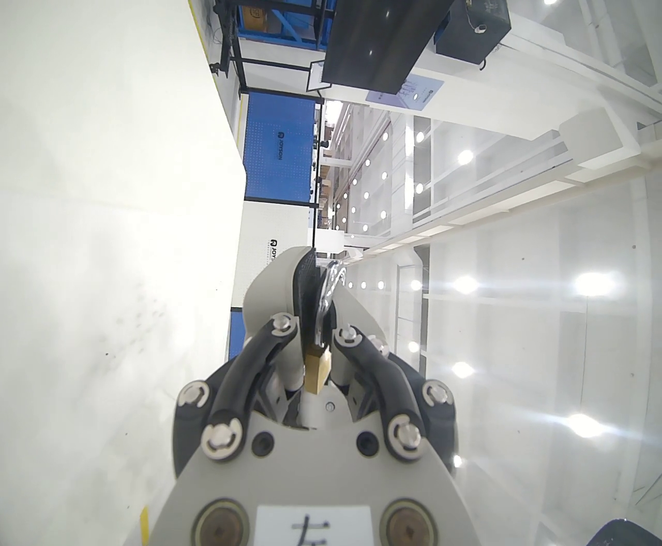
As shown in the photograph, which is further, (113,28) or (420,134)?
(420,134)

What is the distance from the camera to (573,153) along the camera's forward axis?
9.521 ft

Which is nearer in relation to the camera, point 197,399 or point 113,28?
point 197,399

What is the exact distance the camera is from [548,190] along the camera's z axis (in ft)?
11.79

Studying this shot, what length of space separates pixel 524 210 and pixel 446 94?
246.7cm

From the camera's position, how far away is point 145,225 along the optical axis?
23.3 centimetres

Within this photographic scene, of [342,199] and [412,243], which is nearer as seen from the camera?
[412,243]

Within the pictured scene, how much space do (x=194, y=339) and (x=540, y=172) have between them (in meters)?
5.00

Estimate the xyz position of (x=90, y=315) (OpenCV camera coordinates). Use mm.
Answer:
(-170, 31, 173)

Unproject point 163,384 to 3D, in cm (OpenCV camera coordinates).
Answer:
(-20.2, 14.3, 30.7)

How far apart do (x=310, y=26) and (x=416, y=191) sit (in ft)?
13.75

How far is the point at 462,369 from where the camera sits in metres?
4.60

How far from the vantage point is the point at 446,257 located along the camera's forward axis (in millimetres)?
5214

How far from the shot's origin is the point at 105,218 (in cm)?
18.0

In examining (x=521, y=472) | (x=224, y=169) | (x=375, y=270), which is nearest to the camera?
(x=224, y=169)

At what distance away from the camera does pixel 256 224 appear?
310.1cm

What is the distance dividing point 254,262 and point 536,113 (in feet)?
13.40

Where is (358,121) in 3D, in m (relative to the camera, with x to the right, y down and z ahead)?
(0.963, -3.895, 6.240)

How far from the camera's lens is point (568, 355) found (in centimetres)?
331.2

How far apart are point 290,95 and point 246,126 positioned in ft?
2.29

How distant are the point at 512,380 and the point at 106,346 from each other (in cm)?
523.0

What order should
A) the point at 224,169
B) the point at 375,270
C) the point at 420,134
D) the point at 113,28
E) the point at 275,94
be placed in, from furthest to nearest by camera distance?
1. the point at 375,270
2. the point at 420,134
3. the point at 275,94
4. the point at 224,169
5. the point at 113,28

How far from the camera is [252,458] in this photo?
5.8cm
